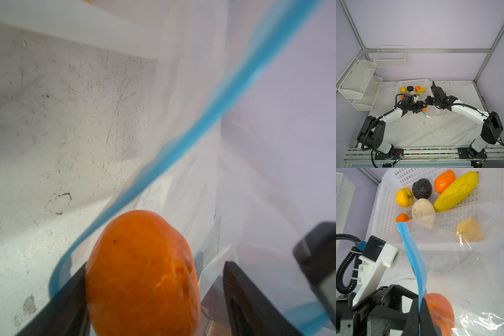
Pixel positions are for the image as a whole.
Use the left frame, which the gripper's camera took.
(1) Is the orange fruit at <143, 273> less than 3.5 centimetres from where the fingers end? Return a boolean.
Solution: True
